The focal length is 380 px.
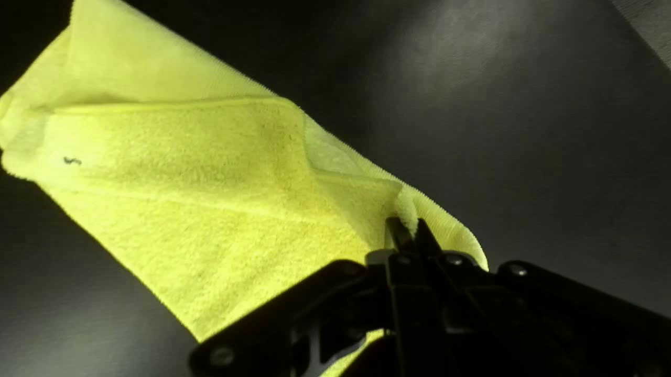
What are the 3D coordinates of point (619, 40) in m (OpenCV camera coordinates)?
(0.209, -0.112, 0.285)

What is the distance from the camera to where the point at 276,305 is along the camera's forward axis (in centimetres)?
10.3

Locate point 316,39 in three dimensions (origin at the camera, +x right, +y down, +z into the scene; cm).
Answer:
(-1.4, -10.9, 27.6)

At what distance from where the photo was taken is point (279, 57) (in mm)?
274

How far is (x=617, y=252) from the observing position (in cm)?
28.7

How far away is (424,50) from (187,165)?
0.601 feet

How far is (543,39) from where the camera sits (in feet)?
0.928

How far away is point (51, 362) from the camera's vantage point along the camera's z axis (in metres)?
0.271

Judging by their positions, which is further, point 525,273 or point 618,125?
point 618,125

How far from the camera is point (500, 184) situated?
0.927 feet

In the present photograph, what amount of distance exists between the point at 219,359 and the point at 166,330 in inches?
8.69

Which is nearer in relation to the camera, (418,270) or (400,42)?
(418,270)

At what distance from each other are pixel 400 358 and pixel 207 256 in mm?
203

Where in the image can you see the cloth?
[209, 157]

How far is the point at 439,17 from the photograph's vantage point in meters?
0.279

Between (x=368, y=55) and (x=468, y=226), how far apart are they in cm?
14.5

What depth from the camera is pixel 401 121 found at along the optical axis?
27.9 centimetres
